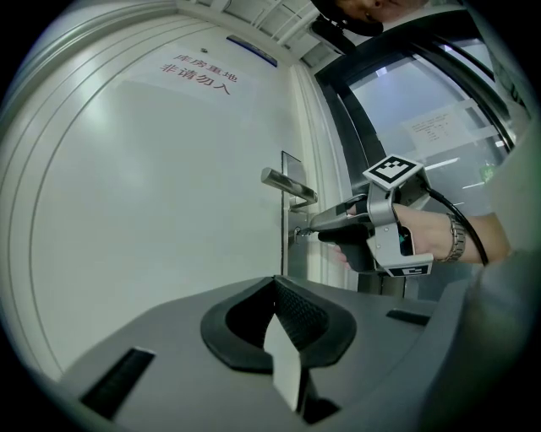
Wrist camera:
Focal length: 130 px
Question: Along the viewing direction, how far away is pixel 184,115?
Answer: Close to 6.4 inches.

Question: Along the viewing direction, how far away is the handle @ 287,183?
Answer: Close to 7.4 inches.

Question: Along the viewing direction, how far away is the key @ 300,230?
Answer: Close to 10.6 inches.

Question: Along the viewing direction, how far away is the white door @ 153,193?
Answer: Close to 5.1 inches.

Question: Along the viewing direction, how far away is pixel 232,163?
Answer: Close to 8.2 inches.

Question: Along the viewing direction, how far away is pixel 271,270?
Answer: Close to 8.7 inches.

